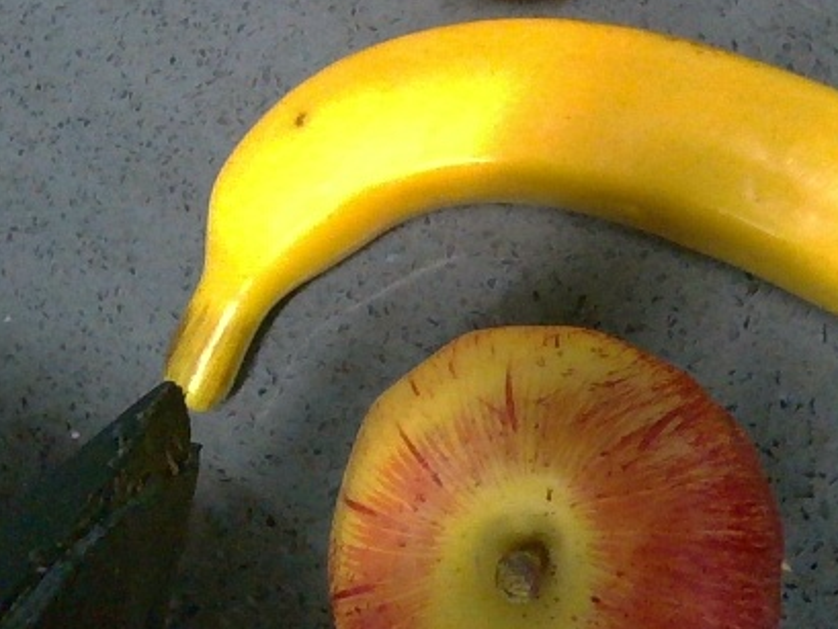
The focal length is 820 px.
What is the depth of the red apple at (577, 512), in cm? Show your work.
Physical size ≈ 6.0 cm
Edge pixels: (334, 512), (777, 512)
Size in pixels = 777 - 334 = 443 px
Depth = focal length * physical size / size in pixels = 820 * 6.0 / 443 = 11.1 cm
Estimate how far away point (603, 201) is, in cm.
16.7
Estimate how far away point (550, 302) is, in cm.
18.7
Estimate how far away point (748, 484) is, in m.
0.107
